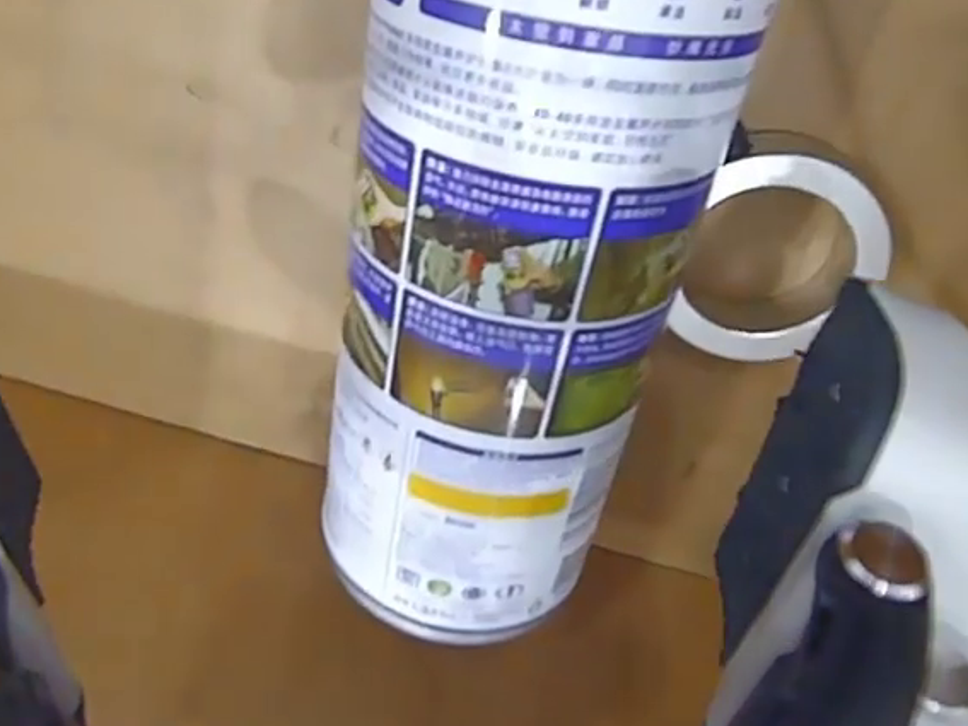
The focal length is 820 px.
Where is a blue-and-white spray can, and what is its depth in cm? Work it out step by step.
Position in the image: (484, 240)
Edges: (370, 14), (740, 116)
Size in pixels = sqrt((740 - 370)**2 + (116 - 14)**2) = 384 px
Real size ~ 5.9 cm
Depth = focal length * real size / size in pixels = 820 * 5.9 / 384 = 12.6 cm
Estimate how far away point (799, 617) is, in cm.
7.4
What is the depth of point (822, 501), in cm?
8.2
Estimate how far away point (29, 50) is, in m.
0.202
